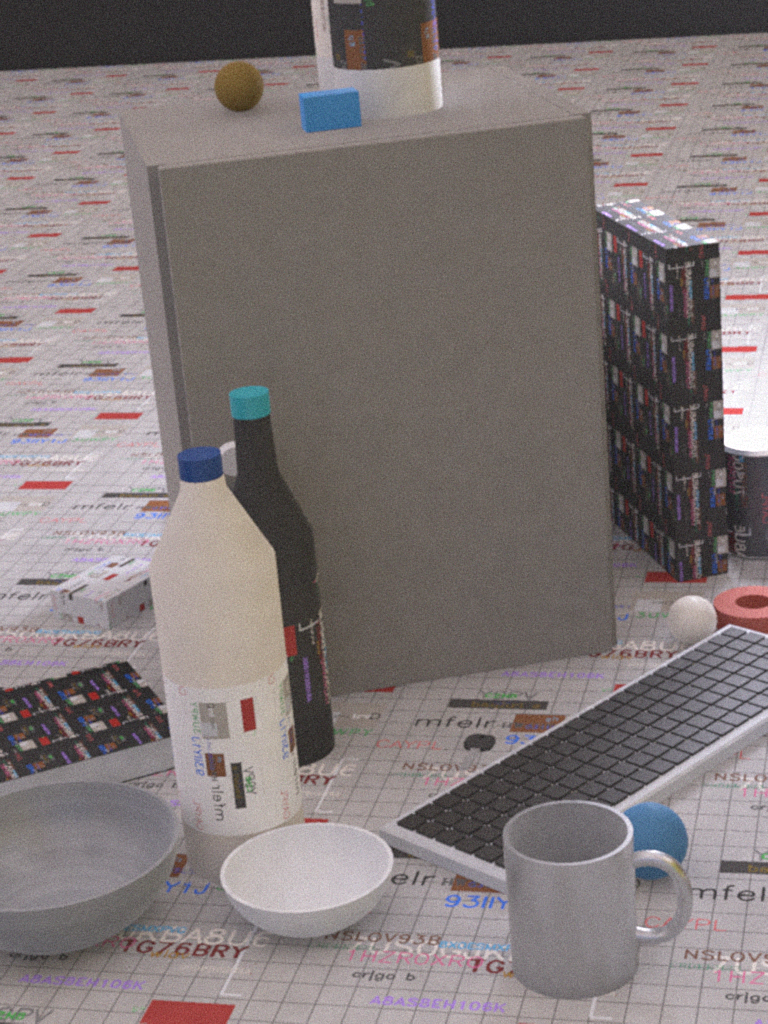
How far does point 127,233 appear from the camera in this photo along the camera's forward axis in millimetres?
3508

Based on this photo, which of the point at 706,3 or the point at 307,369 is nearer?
the point at 307,369

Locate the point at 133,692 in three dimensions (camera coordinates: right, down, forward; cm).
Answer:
(-20.8, 15.0, 173.7)

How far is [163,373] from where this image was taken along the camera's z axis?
176.7 centimetres

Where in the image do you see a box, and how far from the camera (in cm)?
[664, 387], 187.8 cm

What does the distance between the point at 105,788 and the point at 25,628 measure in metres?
0.472

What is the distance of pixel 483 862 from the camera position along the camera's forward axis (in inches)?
57.56

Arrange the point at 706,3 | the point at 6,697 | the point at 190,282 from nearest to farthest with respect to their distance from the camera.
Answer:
1. the point at 190,282
2. the point at 6,697
3. the point at 706,3

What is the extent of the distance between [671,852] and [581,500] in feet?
1.325

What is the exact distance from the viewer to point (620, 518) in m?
2.060

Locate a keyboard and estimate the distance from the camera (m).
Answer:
(603, 754), 1.597 m

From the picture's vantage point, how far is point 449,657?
176.9cm

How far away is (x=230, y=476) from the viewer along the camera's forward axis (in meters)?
1.677

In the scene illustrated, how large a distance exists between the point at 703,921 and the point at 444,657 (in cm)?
43.5

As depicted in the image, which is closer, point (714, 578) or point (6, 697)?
point (6, 697)

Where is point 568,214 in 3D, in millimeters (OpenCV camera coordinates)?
(147, -237, 1659)

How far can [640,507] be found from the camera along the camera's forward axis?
1996 mm

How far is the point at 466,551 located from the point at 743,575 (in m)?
0.329

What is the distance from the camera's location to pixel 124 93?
16.158ft
